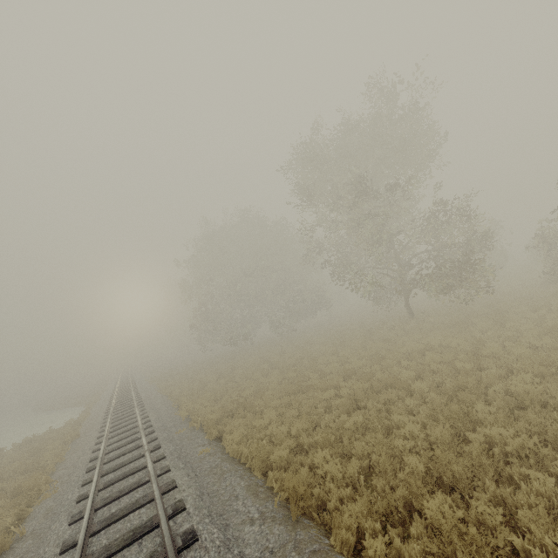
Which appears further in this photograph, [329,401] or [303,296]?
[303,296]

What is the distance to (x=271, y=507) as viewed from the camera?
577 centimetres

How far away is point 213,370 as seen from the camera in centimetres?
2652

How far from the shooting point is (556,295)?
15.2 m

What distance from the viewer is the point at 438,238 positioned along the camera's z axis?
1861 cm

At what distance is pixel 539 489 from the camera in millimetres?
4500

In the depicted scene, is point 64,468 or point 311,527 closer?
point 311,527

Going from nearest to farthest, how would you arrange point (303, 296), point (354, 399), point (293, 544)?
point (293, 544)
point (354, 399)
point (303, 296)

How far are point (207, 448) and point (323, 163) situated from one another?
58.0 ft

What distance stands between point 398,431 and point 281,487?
11.1 feet

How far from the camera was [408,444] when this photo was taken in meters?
6.62

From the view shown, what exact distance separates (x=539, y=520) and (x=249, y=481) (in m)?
5.61

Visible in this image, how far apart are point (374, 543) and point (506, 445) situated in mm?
3664

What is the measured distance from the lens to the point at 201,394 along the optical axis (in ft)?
60.0

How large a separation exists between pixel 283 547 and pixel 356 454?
315 cm

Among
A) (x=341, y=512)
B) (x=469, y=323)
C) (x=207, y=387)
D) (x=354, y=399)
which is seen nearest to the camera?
(x=341, y=512)

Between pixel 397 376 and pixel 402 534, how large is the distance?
6862 mm

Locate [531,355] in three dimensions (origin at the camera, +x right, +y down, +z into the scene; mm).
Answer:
(8241, 2491, 9109)

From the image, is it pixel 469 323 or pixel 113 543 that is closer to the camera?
pixel 113 543

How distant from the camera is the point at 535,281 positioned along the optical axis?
22062 millimetres

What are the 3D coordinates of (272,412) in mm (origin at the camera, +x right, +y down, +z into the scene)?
(-270, 5524, 11516)

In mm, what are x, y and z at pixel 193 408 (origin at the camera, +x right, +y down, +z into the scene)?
(-4863, 7407, 15961)

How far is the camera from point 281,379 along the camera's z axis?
1622cm
